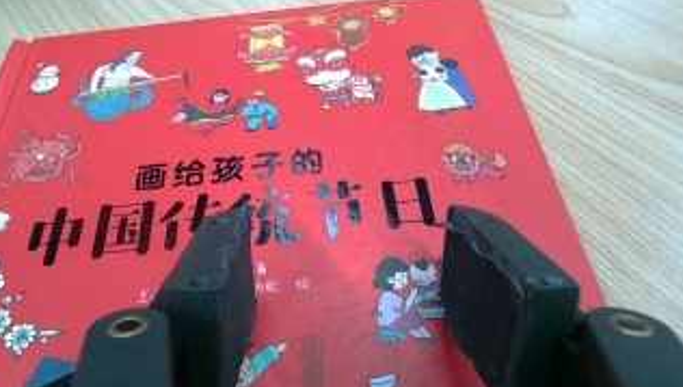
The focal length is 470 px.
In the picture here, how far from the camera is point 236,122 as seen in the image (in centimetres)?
14.4

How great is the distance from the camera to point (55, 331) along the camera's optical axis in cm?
10.6

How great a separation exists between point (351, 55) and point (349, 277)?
3.19 inches

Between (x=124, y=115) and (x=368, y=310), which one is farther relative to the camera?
(x=124, y=115)

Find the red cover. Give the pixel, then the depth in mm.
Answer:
(266, 139), 139 mm

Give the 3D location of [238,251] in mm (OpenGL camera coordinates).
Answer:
(-18, -10, -80)

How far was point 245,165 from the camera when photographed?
0.134m

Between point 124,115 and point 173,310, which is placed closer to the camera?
point 173,310

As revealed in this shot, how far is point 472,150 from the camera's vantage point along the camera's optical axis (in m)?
0.135

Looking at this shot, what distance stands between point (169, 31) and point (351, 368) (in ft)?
0.451

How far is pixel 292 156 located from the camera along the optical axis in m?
0.135

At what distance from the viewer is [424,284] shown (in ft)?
0.366

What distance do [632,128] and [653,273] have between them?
0.050 meters

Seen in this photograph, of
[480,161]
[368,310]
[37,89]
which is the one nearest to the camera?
[368,310]

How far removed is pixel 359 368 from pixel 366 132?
0.223 ft

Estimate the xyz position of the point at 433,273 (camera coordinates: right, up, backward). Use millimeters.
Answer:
(22, -19, -113)

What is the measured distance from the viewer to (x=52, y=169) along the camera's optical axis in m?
0.136

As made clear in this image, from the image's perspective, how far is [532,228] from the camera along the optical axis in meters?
0.120
